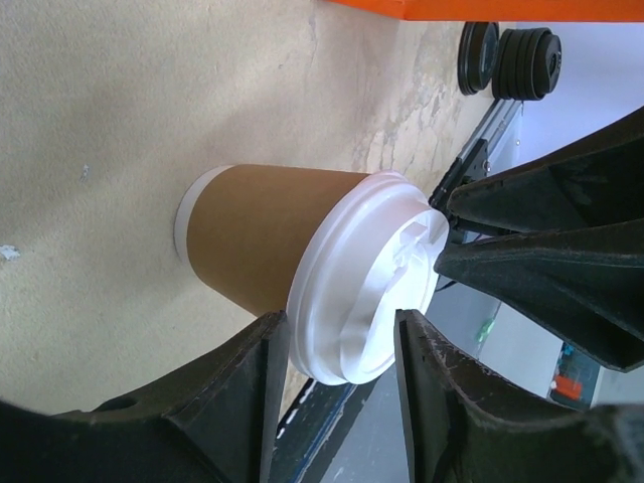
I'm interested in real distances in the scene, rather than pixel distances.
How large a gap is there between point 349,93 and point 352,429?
0.325 meters

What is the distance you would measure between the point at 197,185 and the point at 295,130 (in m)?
0.078

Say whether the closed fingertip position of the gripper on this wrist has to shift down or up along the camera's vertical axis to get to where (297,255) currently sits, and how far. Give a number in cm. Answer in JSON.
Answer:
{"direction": "up", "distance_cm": 2.1}

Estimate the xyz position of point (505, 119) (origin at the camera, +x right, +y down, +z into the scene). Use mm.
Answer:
(282, -188, 638)

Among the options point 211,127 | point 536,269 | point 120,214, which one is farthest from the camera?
point 211,127

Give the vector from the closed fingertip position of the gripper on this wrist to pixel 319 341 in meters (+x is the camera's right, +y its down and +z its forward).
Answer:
(-0.008, 0.009, 0.005)

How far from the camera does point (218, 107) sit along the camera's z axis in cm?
21.3

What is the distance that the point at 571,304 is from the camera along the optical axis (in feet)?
0.495

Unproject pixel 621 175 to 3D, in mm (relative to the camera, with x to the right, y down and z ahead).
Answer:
(105, -23, 141)

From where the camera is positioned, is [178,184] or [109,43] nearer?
[109,43]

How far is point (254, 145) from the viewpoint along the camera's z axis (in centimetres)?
23.8

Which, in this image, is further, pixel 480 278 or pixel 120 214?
pixel 120 214

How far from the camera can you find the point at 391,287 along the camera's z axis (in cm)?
16.0

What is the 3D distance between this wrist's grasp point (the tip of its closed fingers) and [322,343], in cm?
1.3

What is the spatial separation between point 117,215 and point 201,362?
0.111m

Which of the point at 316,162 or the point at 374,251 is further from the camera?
the point at 316,162

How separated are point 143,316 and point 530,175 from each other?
0.590 ft

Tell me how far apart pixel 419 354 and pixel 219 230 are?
112 millimetres

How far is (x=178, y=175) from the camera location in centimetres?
20.5

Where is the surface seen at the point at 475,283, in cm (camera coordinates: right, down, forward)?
(5.9, 1.6, 16.2)

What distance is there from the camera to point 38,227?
16.4cm

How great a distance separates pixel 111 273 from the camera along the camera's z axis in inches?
7.49

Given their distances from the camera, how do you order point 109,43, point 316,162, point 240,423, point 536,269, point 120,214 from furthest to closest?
point 316,162
point 120,214
point 109,43
point 536,269
point 240,423

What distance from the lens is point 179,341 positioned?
23.2cm

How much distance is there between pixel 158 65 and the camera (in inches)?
7.22

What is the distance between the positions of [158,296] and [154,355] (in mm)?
31

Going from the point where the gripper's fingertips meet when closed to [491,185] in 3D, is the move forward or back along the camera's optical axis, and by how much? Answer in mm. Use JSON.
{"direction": "forward", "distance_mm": 20}
